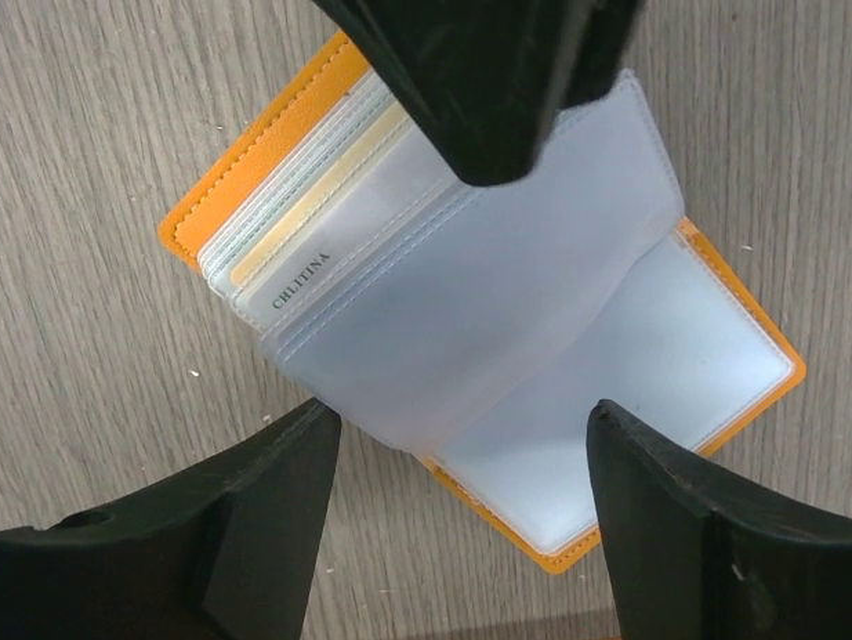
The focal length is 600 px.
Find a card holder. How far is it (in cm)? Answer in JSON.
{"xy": [467, 310], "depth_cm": 13.7}
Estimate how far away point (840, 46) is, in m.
0.158
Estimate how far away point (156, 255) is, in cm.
15.6
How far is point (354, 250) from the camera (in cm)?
13.5
